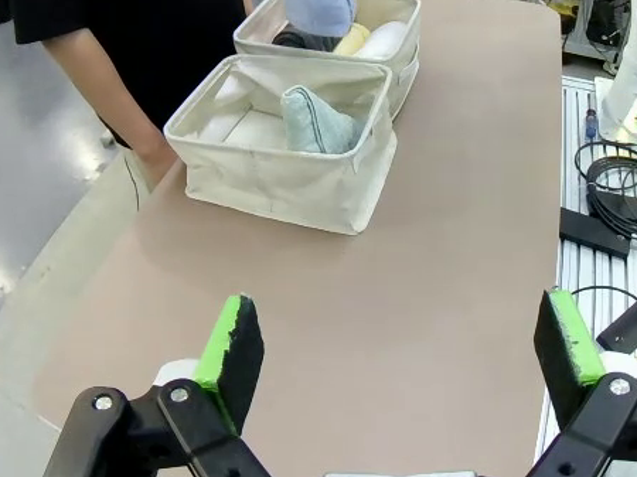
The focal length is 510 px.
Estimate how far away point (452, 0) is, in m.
1.178
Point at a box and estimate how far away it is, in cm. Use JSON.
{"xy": [297, 183], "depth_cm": 63.6}
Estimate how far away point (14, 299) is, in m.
1.507
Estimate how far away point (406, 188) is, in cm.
74.6
